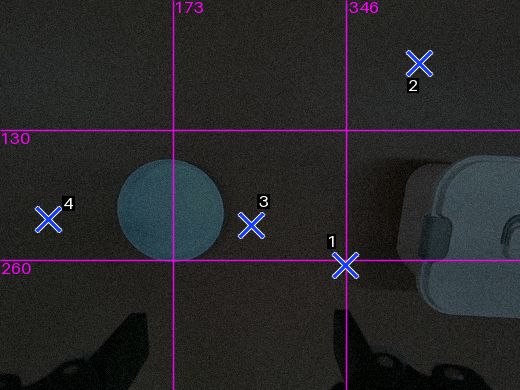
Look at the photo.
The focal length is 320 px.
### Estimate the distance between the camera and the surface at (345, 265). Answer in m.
0.601 m

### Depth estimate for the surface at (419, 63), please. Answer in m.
0.533 m

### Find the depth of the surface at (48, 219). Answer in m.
0.565 m

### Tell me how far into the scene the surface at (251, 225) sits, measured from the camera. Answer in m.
0.580 m

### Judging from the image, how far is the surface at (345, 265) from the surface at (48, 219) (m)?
0.554 m

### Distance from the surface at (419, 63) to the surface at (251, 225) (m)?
0.403 m

